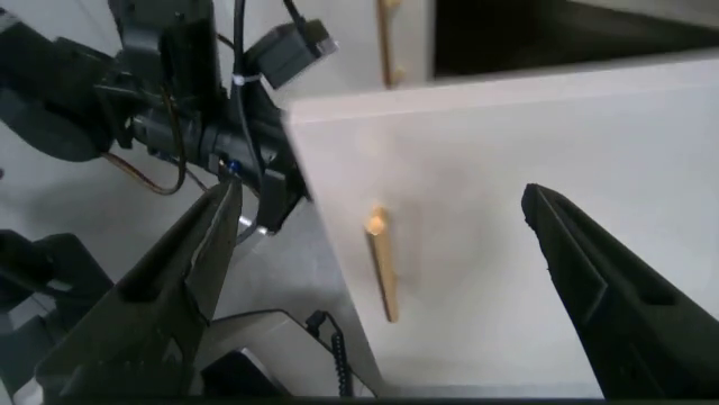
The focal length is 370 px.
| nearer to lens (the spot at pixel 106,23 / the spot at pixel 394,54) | spot at pixel 394,54 |
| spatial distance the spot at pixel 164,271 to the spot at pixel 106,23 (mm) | 645 |
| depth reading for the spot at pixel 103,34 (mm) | 556 |
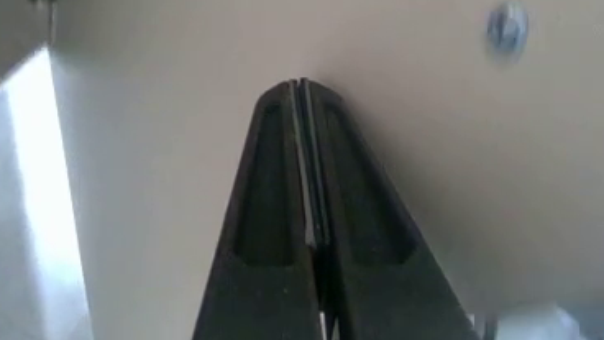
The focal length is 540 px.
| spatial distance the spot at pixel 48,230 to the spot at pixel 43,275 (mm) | 58 |
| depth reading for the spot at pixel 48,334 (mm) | 635 |
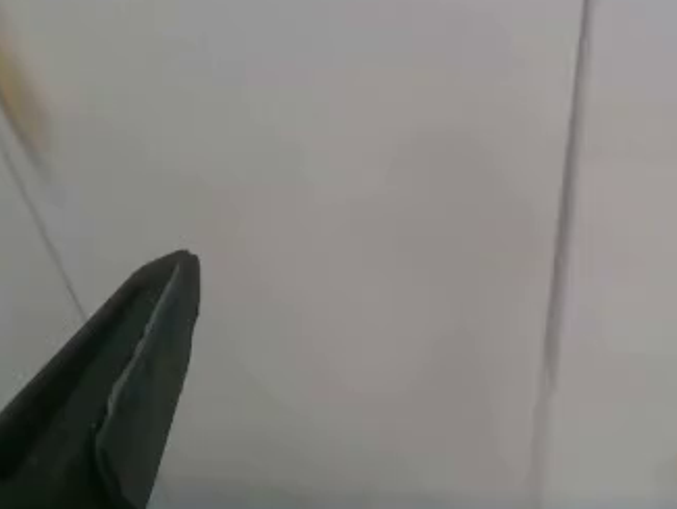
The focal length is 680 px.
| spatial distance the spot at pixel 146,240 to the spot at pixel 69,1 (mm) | 182 |
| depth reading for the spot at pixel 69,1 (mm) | 434 |
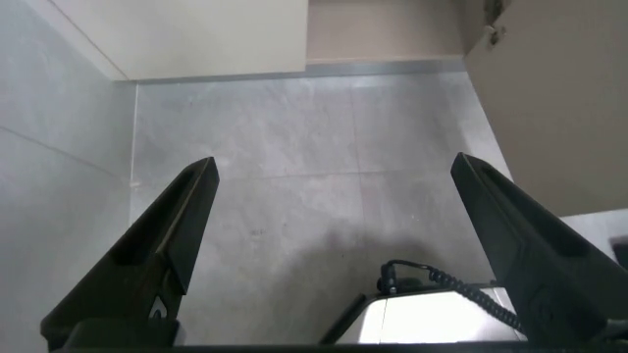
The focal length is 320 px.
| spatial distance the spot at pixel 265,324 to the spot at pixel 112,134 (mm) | 533 |
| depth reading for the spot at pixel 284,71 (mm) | 730 |
